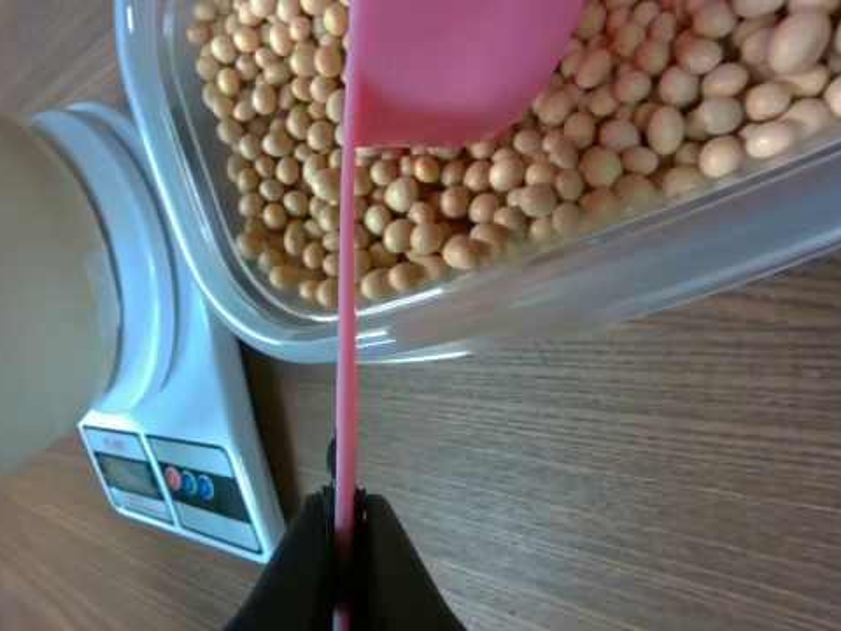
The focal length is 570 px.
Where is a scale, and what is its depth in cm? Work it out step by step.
Position in the image: (169, 426)
Opposite edges: (84, 104), (198, 540)
Span in the image = √((198 − 84)² + (540 − 104)²) = 451 px
Physical span ≈ 21.2 cm
Distance from the camera = focal length × physical span ÷ span in the image = 570 × 21.2 ÷ 451 = 26.8 cm
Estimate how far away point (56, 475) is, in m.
0.444
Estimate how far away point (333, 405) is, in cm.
22.4
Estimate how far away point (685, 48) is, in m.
0.124
